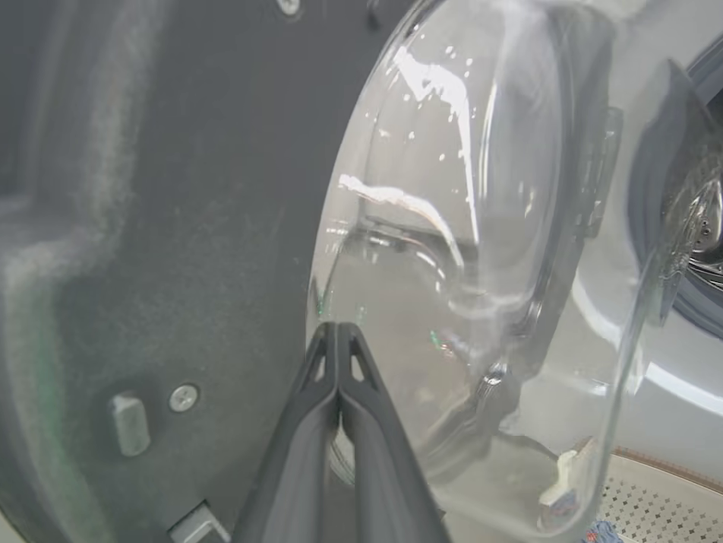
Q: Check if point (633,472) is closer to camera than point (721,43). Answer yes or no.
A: No.
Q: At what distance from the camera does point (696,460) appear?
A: Point (696,460) sits about 463 mm away.
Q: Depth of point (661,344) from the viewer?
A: Estimated at 462 mm.
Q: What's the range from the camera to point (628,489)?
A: Roughly 500 mm from the viewpoint.
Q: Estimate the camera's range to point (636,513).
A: The camera is 501 mm from point (636,513).
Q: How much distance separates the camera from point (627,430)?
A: It's 499 mm away.
